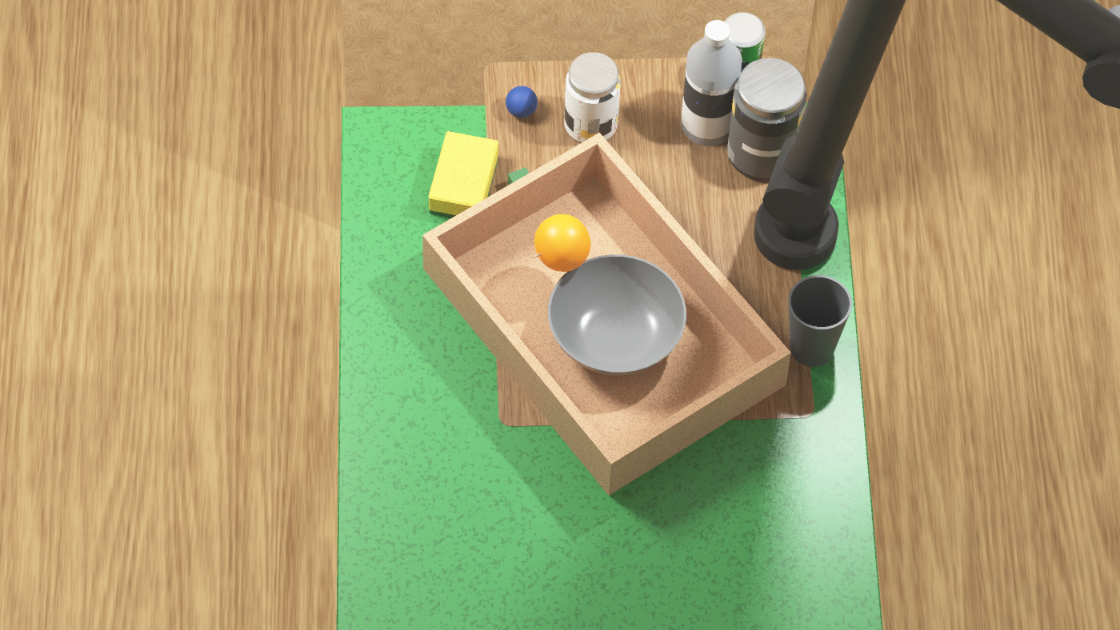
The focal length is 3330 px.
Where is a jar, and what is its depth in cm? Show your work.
Pixel: (592, 97)
Opposite edges: (590, 136), (594, 52)
Apparent span = sqrt((594 - 590)^2 + (136 - 52)^2) = 84 px
True span ≈ 10.8 cm
Distance = focal length * true span / apparent span = 3330 * 10.8 / 84 = 428.1 cm
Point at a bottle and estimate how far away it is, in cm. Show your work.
Pixel: (710, 85)
Opposite edges: (684, 79), (734, 86)
Apparent span = sqrt((734 - 684)^2 + (86 - 79)^2) = 50 px
True span ≈ 6.1 cm
Distance = focal length * true span / apparent span = 3330 * 6.1 / 50 = 406.3 cm
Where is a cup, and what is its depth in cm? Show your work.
Pixel: (817, 318)
Opposite edges: (820, 275), (820, 365)
Apparent span = 365 - 275 = 90 px
True span ≈ 11.0 cm
Distance = focal length * true span / apparent span = 3330 * 11.0 / 90 = 407.0 cm
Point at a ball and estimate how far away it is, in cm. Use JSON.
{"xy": [522, 101], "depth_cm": 411.0}
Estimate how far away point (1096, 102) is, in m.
5.141
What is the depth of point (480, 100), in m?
4.686
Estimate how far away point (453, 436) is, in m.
3.901
